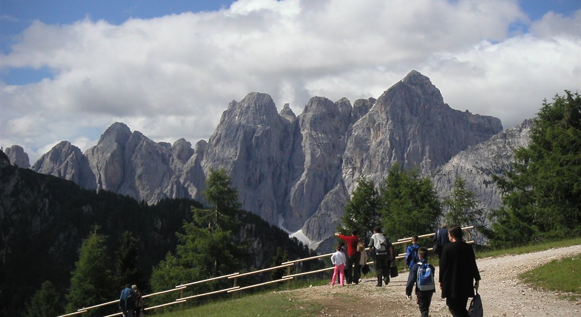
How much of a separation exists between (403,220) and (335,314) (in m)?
22.7

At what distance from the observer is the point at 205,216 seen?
36875 mm

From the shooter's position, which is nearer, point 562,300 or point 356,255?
point 562,300

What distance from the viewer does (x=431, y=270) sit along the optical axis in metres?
12.3

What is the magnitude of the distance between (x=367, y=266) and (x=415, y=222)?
1610cm

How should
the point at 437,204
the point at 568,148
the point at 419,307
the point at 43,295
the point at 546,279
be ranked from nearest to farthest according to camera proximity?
the point at 419,307 → the point at 546,279 → the point at 568,148 → the point at 437,204 → the point at 43,295

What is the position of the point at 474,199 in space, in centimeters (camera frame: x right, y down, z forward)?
(1389, 310, 4247)

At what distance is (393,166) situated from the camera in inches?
1737

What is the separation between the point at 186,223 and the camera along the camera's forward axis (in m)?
36.5

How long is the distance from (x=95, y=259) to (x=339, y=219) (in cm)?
2029

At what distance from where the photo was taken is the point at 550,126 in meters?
36.3

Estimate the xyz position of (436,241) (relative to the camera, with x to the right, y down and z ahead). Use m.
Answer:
(4.09, 2.32, 15.77)

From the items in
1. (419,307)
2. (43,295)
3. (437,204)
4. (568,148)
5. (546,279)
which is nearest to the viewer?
(419,307)

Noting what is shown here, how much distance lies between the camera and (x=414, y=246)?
53.5 ft

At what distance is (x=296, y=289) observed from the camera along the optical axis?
21.4 metres

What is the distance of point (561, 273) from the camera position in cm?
1717

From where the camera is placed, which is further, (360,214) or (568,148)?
(360,214)

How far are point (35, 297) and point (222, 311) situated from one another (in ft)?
172

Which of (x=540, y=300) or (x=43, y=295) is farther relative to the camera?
(x=43, y=295)

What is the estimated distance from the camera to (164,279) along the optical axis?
118ft

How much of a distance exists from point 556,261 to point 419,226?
58.5 feet

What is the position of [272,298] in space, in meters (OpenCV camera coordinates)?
(-0.58, 4.59, 18.38)

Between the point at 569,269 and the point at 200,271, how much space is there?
897 inches
